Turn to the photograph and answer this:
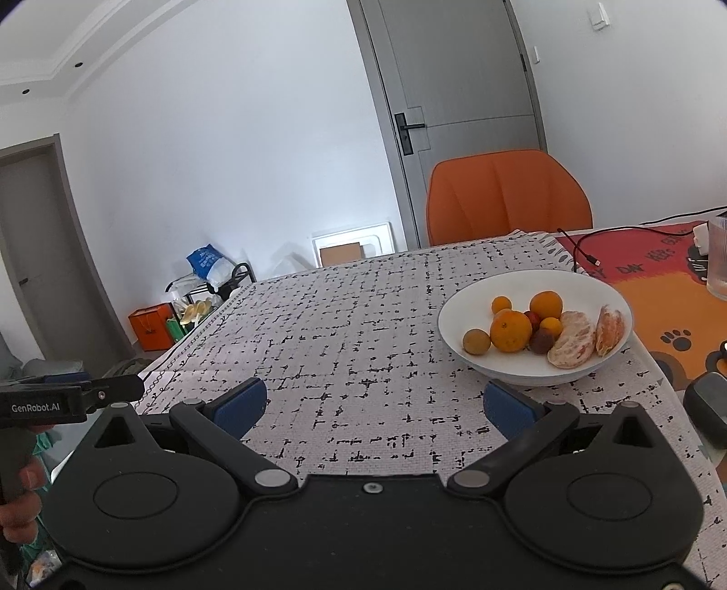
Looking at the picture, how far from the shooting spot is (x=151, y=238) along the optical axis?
2075mm

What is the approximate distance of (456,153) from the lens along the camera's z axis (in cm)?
166.0

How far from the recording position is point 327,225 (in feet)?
6.329

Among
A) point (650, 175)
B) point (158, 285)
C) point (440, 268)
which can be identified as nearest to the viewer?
point (440, 268)

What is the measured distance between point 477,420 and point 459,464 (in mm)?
47

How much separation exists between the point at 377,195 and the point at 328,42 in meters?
0.947

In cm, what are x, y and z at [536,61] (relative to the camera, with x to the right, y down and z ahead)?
(83.2, -121.7, 126.0)

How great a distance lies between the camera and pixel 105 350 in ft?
7.031

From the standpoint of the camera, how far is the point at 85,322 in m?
1.968

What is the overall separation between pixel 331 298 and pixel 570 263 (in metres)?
0.386

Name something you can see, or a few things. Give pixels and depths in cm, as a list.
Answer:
- brownish round fruit (476, 341): 31.5 cm
- white bowl (455, 302): 37.9 cm

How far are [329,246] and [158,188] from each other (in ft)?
4.283

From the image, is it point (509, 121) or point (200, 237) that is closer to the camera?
point (509, 121)

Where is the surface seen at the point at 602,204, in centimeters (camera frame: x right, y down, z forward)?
(93.8, -39.0, 112.2)

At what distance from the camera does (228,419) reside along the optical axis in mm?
97

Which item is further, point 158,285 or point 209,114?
point 158,285

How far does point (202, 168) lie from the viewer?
183.7cm

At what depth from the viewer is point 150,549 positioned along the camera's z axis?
1.23 inches
